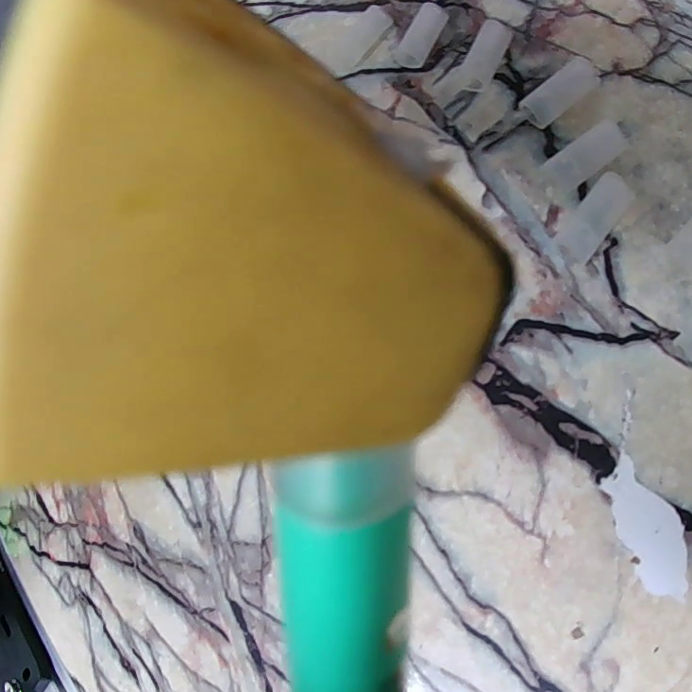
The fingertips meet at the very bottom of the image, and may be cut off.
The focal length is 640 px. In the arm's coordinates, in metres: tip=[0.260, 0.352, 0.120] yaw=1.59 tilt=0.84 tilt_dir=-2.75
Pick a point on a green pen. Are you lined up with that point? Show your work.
Green pen: at (341, 573)
Where the gripper would land if lowered vertically: (422, 678)
Gap right in the image ≈ 0.006 m, ignoring height (the point only appears left of the landing spot because of the viewpoint)
Gap up in the image ≈ 0.018 m
Image right, in the arm's axes = (cos(yaw), sin(yaw)) = (cos(1.59), sin(1.59)) = (-0.019, 1.000)
Image up, in the arm's axes = (-sin(yaw), cos(yaw)) = (-1.000, -0.019)
Move = gap right · image right + gap up · image up = 0.006 · (-0.019, 1.000) + 0.018 · (-1.000, -0.019) = (-0.018, 0.006) m
Target = tip + move = (0.260, 0.352) + (-0.018, 0.006) = (0.242, 0.358) m
Distance to move = √((-0.018)² + 0.006²) = 0.019 m
Lined up (within 0.02 m)? 0.019 < 0.02, so yes
